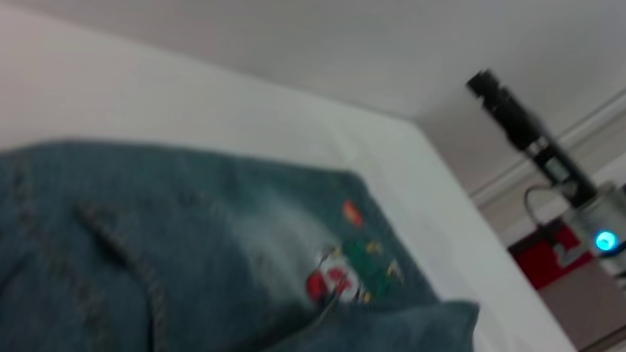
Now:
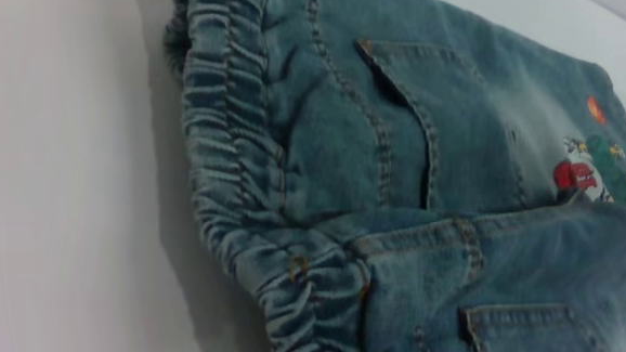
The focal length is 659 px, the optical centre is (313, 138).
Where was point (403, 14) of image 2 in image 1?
[133, 169]
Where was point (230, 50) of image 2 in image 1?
out of view
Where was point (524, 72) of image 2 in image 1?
[275, 194]
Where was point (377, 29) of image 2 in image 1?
[101, 191]
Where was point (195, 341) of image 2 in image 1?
out of view
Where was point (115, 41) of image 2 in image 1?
out of view
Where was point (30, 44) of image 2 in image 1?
out of view
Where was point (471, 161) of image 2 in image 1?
[208, 302]
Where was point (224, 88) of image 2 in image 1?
out of view
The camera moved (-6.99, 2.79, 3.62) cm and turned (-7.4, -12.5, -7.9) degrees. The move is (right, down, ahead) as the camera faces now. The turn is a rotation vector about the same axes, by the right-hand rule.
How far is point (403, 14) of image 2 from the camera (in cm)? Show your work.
Match in image 1: (133, 169)
Lens distortion: small
Without the rotation = (133, 169) rotated by (7.4, 12.5, 7.9) degrees = (284, 69)
Shift in x = 284 - 403 = -119 px
Pixels from centre = 284 - 313 = -29 px
Depth = (focal length · move right - pixels from centre · move ahead) / shift = (659 · (-6.99) - (-29) · 3.62) / (-119) = (-4606.41 - (-104.98)) / (-119) = -4501.43 / (-119) = 37.8 cm
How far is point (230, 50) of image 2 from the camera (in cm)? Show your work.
Match in image 1: out of view, so can't triangulate
Depth ≈ 25.9 cm
